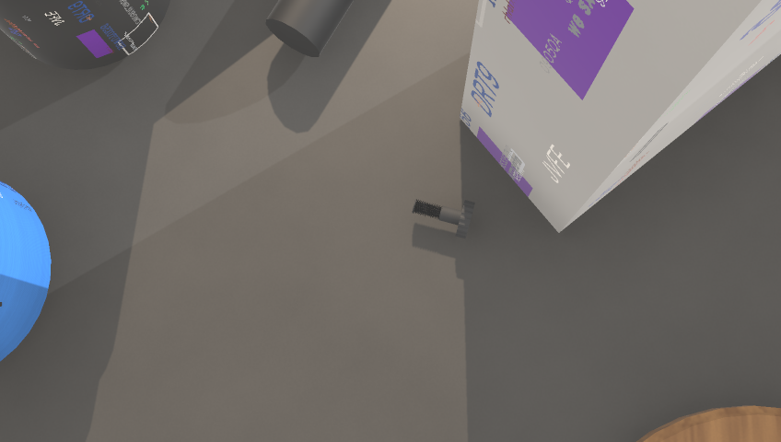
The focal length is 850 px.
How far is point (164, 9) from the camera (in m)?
0.346
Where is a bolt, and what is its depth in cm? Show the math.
Location: (448, 215)
Edge pixels: (413, 206), (469, 220)
Size in the image = √((469 - 413)² + (220 - 206)²) = 58 px
True size ≈ 2.2 cm
Depth = focal length × true size / size in the image = 850 × 2.2 / 58 = 32.2 cm
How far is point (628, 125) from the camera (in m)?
0.212
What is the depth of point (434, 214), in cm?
32.6
